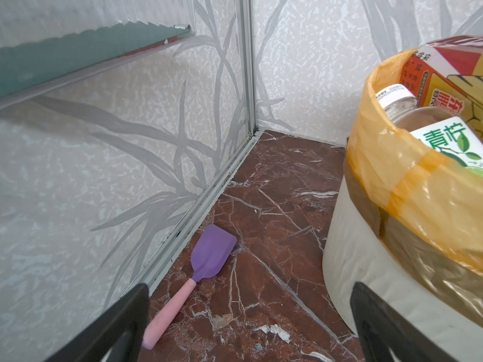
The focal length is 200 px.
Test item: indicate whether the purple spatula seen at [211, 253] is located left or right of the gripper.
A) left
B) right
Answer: A
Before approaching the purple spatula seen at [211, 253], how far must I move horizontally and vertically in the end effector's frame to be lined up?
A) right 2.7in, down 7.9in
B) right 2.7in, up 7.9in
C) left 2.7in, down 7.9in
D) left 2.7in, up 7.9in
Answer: C
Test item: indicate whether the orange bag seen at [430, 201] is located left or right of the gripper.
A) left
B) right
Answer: B
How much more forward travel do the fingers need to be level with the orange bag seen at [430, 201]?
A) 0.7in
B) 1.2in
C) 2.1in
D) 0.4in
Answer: B
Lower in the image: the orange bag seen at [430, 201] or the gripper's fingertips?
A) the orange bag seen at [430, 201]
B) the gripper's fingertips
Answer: B
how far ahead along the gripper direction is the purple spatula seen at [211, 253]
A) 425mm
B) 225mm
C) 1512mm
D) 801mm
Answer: B
